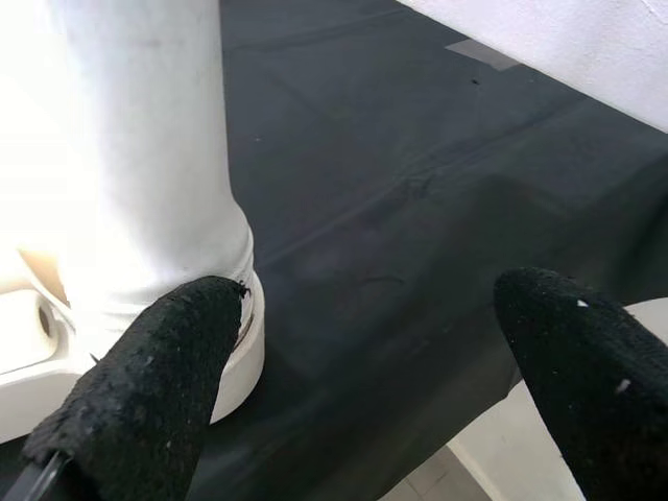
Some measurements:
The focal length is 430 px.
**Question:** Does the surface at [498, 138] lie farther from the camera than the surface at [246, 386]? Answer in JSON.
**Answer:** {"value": true}

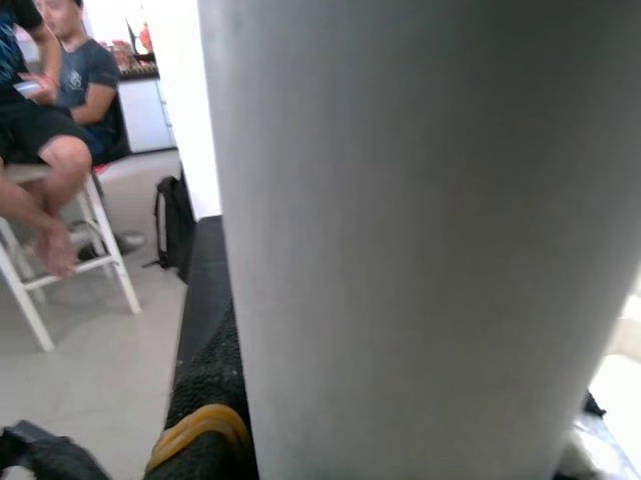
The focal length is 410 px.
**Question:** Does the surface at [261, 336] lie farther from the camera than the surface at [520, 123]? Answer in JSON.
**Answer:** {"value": true}

